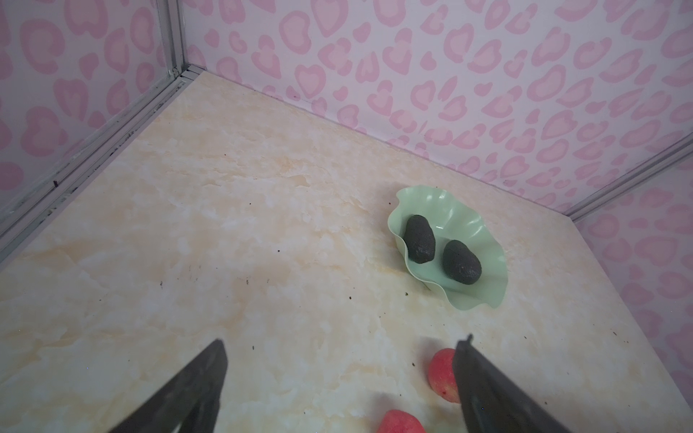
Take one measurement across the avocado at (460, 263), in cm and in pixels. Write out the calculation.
True size ~ 5.5 cm
Edge pixels: (448, 276), (472, 252)
Size in pixels = sqrt((472 - 448)**2 + (276 - 252)**2) = 34 px
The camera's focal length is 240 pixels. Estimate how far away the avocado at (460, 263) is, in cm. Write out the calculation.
Depth = focal length * true size / size in pixels = 240 * 5.5 / 34 = 38.8 cm
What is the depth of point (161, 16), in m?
0.480
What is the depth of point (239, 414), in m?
0.246
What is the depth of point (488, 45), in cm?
50.0
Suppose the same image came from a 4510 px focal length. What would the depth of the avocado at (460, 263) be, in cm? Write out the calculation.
Depth = focal length * true size / size in pixels = 4510 * 5.5 / 34 = 729.6 cm
